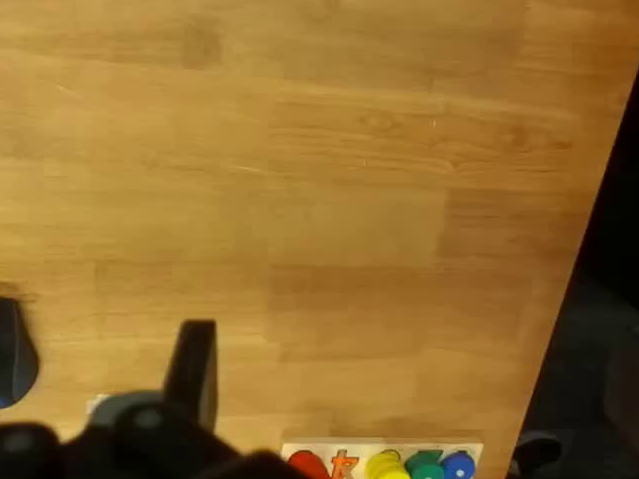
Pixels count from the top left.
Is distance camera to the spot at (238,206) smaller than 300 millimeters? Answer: no
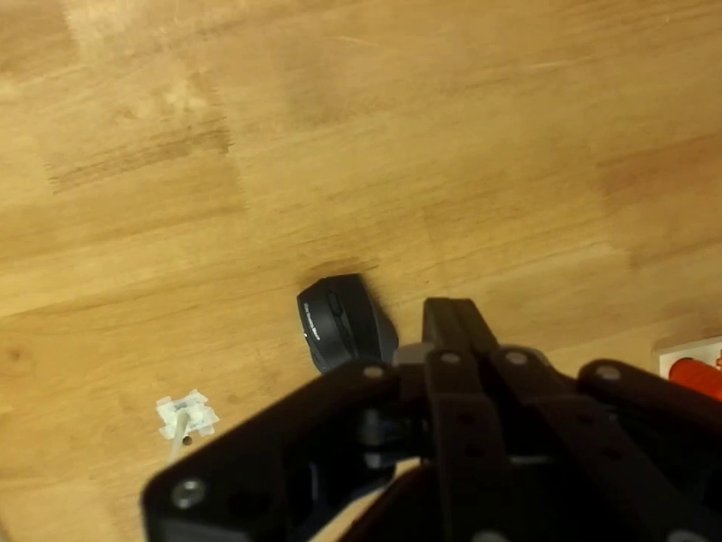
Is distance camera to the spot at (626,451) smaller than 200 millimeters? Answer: yes
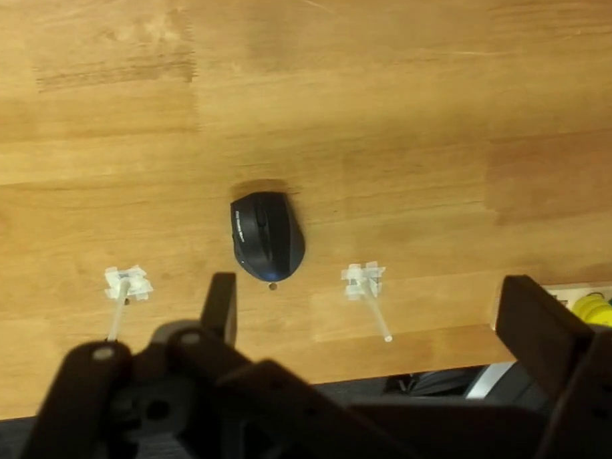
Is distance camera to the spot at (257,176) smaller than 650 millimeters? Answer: yes
